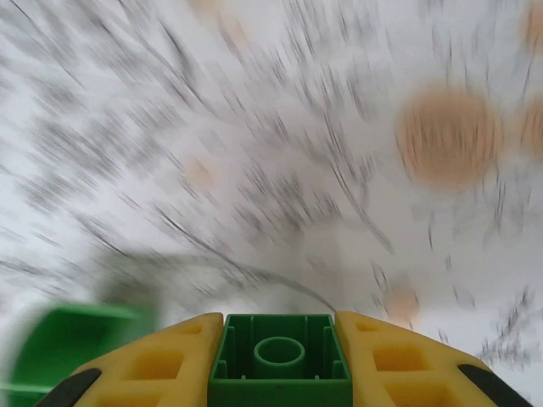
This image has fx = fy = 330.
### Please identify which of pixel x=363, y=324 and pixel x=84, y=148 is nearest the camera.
pixel x=363, y=324

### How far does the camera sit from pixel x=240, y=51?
4.9 inches

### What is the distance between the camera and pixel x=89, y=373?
2.4 inches

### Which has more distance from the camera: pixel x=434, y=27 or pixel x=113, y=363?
pixel x=434, y=27

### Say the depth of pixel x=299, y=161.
4.9 inches

